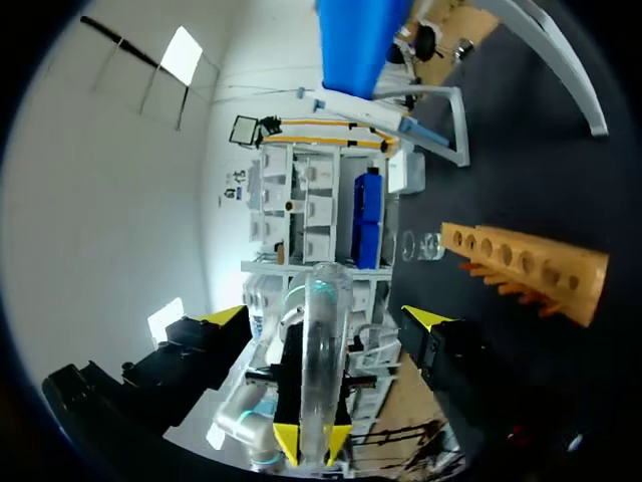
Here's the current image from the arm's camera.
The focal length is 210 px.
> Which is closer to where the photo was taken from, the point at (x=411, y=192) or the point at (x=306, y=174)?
the point at (x=411, y=192)
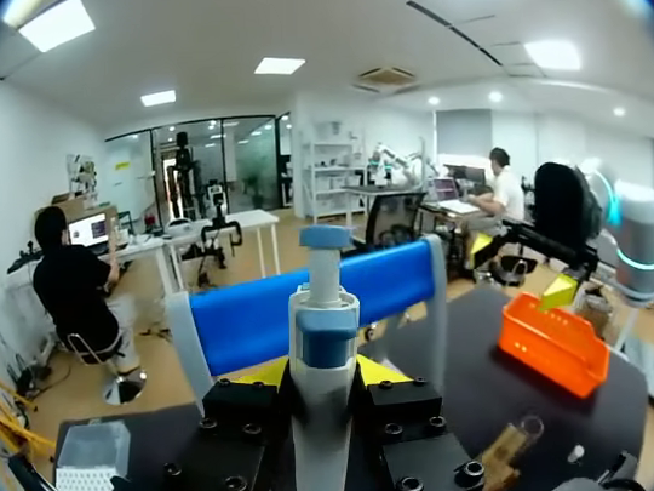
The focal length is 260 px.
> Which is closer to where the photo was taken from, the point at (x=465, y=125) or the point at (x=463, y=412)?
the point at (x=463, y=412)
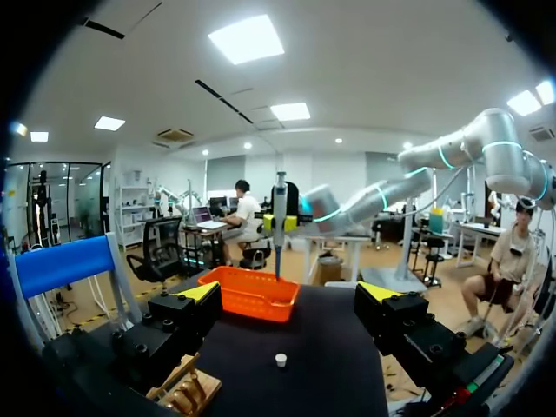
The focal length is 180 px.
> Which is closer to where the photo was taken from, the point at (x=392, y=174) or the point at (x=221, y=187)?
the point at (x=392, y=174)
